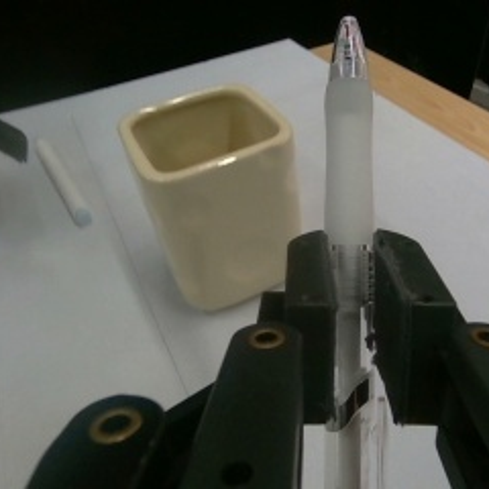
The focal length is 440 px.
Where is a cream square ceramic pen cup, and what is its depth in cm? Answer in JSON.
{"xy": [208, 141], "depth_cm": 28.1}
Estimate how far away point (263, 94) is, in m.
0.49
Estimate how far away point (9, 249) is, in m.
0.33
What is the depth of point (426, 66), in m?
1.41
